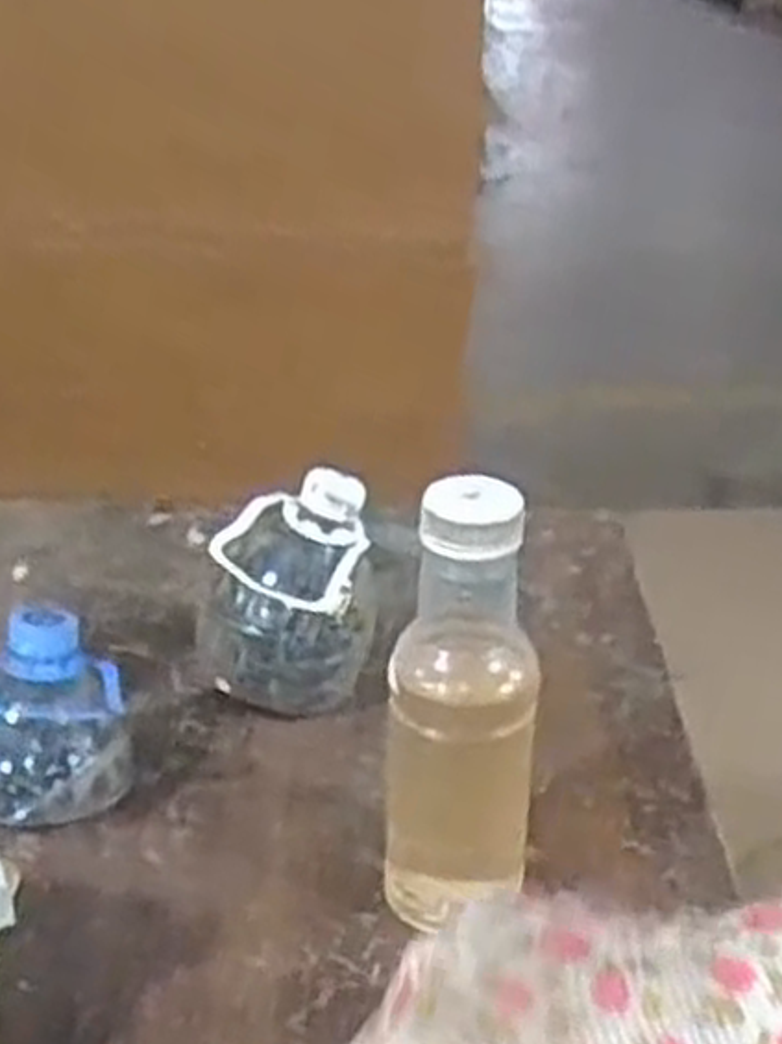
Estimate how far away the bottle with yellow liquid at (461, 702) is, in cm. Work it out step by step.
Opposite edges: (455, 476), (438, 925)
True span ≈ 19.1 cm
Apparent span = √((455 − 438)² + (925 − 476)²) = 449 px
Focal length ≈ 1410 px
Distance from the camera = focal length × true span ÷ apparent span = 1410 × 19.1 ÷ 449 = 60.0 cm
